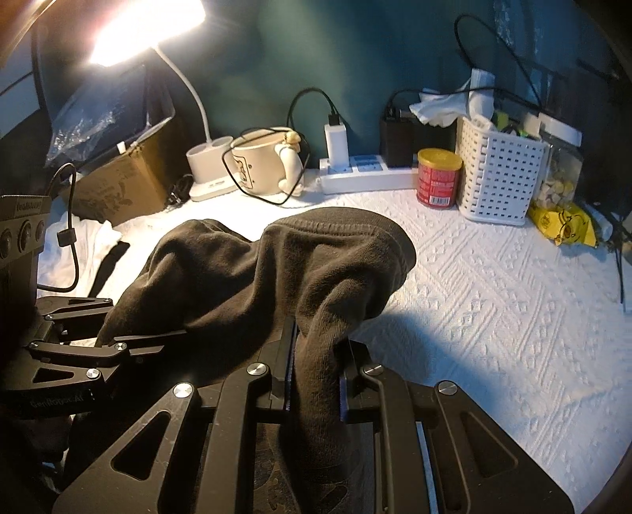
[request] How much distance separates the camera from pixel column 303, row 96, in inches? No need to be exact. Tell me briefly.
[reply] About 12 inches from the camera.
[request] Depth reading at pixel column 366, row 330, in inches? No need to be exact. Answer in a sentence.
[reply] The camera is 7 inches from pixel column 366, row 330.
[request] Give me the range from the camera to pixel column 436, row 303. Report lengths in inches. No need to be exact. Tell me briefly.
[reply] Estimated at 7 inches.
[request] Need depth of pixel column 447, row 336 from the camera. Report lengths in inches. No need to be exact. Answer in a sentence.
[reply] The camera is 6 inches from pixel column 447, row 336.
